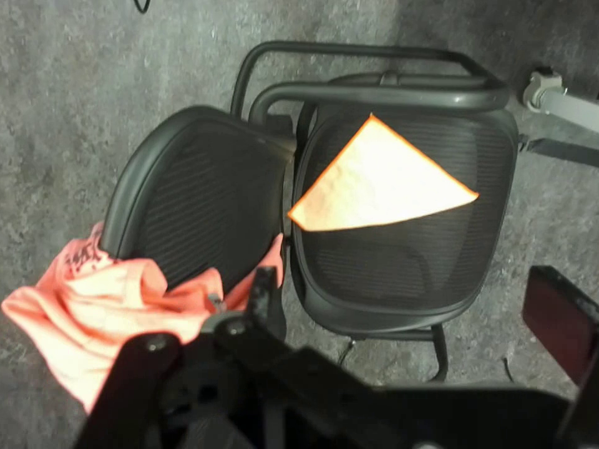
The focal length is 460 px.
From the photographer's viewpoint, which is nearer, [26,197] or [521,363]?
[26,197]

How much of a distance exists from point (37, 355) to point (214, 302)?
152.3 cm

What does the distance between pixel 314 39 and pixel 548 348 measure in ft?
4.022

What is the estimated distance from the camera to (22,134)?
1366mm

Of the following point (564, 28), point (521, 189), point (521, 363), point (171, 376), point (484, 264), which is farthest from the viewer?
point (521, 363)

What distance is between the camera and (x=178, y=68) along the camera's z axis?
50.52 inches

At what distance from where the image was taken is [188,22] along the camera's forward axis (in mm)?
1235

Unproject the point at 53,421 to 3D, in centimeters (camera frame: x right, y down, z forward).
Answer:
(-97.0, 77.7, 182.7)

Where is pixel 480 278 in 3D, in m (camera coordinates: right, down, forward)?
(0.404, 0.121, 1.014)

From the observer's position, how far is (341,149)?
35.10 inches

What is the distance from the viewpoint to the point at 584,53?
4.000 ft

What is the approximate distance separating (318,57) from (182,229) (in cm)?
92.4

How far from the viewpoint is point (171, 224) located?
0.463 metres

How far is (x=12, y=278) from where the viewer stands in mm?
1562

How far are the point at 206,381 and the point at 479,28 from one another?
133.1cm

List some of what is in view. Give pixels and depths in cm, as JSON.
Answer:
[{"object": "backrest", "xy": [208, 193], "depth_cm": 50.0}, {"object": "shirt", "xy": [108, 305], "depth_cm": 41.3}]

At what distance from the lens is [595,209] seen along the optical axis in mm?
1380

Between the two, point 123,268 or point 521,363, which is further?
point 521,363
